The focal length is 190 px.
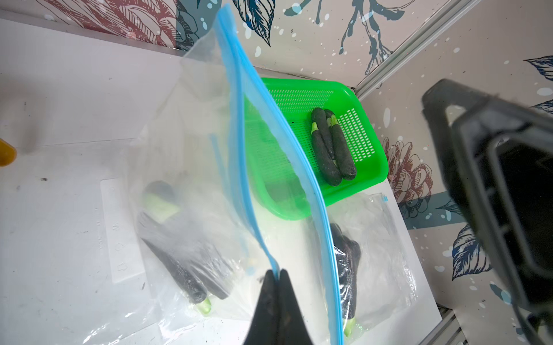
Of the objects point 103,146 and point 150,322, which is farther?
point 103,146

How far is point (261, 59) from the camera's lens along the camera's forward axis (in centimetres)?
54.9

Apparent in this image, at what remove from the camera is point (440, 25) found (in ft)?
1.79

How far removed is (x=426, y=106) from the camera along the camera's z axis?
4.75 inches

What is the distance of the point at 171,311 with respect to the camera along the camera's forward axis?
0.28 metres

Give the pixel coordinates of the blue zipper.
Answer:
(239, 134)

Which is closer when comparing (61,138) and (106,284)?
(106,284)

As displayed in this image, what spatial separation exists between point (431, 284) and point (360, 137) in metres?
0.49

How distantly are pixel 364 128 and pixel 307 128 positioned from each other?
5.99 inches

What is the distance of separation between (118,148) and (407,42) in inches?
32.00

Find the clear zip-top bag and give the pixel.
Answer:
[191,167]

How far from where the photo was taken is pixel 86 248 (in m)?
0.26

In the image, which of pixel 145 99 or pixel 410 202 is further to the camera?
pixel 410 202

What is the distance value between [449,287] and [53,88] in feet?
3.26

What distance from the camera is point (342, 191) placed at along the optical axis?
39.5 centimetres

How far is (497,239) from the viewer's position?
83 mm

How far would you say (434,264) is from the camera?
601 millimetres

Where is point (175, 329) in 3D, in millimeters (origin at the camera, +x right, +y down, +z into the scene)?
(-143, 207, 277)

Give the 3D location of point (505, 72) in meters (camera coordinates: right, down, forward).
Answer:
(0.523, -0.216, 0.444)
